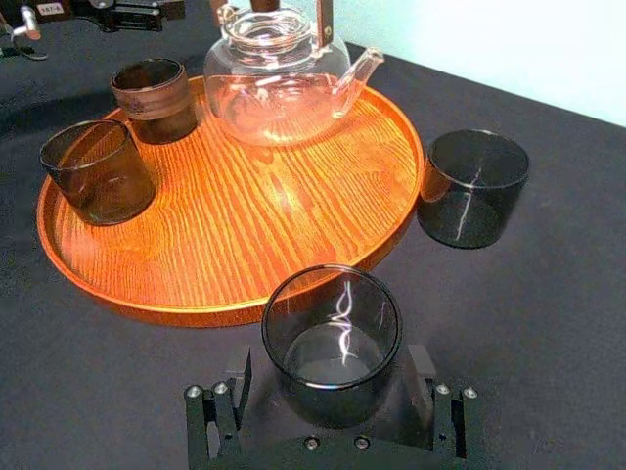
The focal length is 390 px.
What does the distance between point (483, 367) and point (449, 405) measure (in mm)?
82

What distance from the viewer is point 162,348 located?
23.8cm

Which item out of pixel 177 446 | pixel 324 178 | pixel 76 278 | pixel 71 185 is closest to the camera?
pixel 177 446

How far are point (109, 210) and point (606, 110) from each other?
0.461 metres

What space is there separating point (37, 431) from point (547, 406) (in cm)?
27.4

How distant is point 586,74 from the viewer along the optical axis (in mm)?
366

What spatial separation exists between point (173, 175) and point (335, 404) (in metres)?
0.261

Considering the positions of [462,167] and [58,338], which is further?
[462,167]

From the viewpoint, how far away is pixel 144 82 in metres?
0.395

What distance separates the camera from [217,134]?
1.289ft

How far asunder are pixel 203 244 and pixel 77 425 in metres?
0.136

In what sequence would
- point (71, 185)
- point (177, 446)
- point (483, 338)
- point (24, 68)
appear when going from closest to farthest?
point (177, 446) → point (483, 338) → point (71, 185) → point (24, 68)

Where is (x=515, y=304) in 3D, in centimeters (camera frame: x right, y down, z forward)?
(12.7, 4.0, 24.2)

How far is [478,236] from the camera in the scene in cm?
26.4

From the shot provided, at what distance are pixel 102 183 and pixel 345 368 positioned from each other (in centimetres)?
21.9

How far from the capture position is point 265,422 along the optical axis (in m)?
0.205

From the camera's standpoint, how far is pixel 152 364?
23.1cm

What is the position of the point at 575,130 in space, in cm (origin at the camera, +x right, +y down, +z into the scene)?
(24.7, -10.5, 36.2)

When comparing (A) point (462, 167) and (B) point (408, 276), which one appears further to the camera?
(A) point (462, 167)

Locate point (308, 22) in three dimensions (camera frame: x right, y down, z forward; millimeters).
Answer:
(-6, -189, 329)

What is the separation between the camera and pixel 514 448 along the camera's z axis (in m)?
0.188

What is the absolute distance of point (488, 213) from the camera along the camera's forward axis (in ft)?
0.818

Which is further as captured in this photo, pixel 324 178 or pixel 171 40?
pixel 171 40
